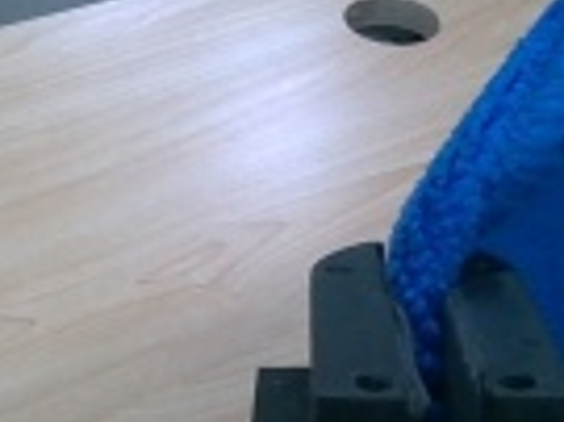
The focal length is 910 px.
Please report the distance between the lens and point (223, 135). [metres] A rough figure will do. 0.39 m
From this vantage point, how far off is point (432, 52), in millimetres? 447 mm
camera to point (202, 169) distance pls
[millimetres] 371 mm
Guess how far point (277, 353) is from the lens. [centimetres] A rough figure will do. 30 cm
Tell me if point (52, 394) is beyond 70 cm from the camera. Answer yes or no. No
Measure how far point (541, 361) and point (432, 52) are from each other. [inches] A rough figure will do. 15 in
